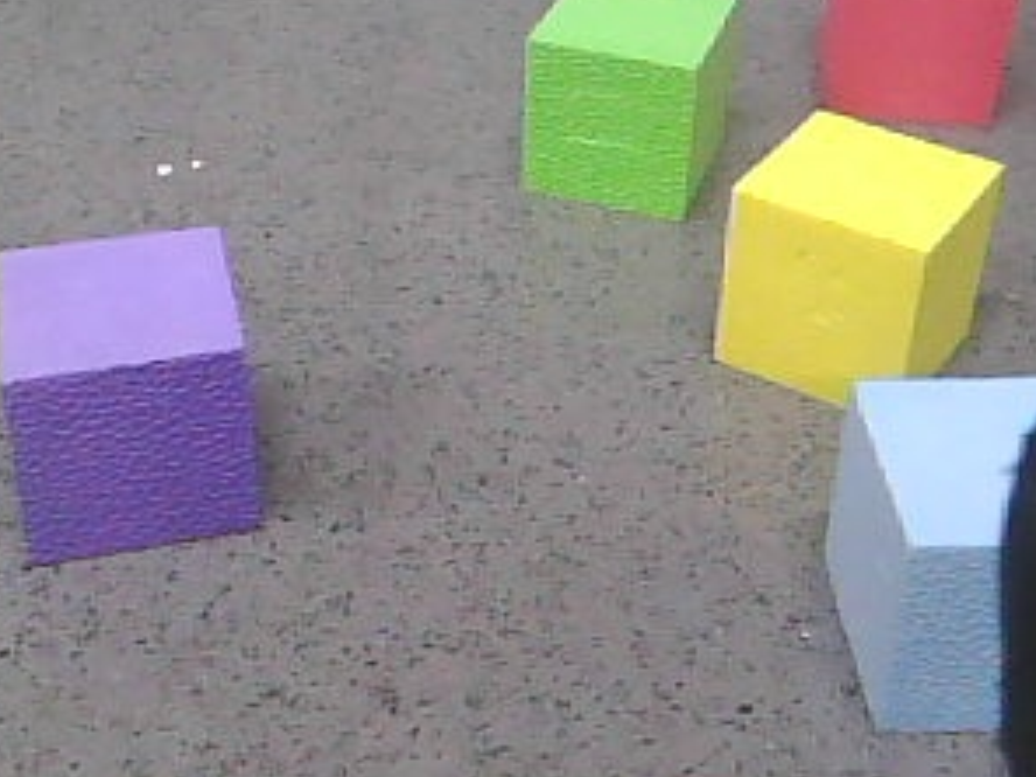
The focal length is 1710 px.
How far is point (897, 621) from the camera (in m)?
0.39
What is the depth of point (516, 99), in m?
0.66
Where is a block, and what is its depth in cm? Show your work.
Position in the image: (124, 362)
Edge pixels: (102, 239), (152, 543)
Apparent size = √((152 − 102)² + (543 − 239)²) = 308 px
Actual size ≈ 8.2 cm
Distance from the camera = focal length × actual size / apparent size = 1710 × 8.2 / 308 = 45.5 cm
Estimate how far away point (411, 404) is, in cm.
50.3
